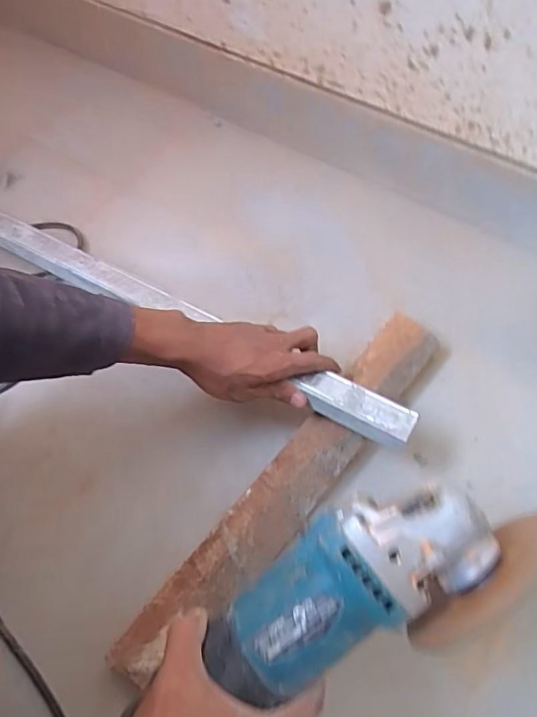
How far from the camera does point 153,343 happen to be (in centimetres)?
36.3

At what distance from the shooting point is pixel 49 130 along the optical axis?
723mm

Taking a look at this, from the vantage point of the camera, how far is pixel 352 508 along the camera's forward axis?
0.266m

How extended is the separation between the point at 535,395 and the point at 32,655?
0.532 metres

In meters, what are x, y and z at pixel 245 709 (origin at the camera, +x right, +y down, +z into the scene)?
(-0.012, 0.183, 0.254)

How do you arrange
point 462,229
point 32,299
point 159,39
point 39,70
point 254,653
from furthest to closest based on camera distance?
1. point 39,70
2. point 159,39
3. point 462,229
4. point 32,299
5. point 254,653

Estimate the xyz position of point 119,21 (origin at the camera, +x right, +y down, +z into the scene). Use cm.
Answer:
(-20.8, -46.8, 68.0)

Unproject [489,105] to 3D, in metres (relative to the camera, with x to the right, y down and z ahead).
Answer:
(0.221, -0.253, 0.492)

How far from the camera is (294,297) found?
57.2cm

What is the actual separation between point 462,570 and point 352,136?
52.6 centimetres

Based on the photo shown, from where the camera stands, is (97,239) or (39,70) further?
(39,70)

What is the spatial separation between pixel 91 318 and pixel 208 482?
0.211m

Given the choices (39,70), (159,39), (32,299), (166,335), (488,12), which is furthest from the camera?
(39,70)

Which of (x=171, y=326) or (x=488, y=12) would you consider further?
(x=488, y=12)

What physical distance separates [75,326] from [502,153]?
18.46 inches

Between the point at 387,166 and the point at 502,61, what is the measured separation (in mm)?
172

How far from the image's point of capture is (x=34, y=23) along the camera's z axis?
77.5 centimetres

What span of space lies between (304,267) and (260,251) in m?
0.062

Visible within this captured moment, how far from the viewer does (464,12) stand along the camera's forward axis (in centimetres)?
44.8

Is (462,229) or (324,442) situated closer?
(324,442)

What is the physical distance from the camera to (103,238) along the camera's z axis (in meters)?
0.616

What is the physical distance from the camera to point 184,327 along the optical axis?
0.393 m

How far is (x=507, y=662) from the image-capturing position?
0.395m
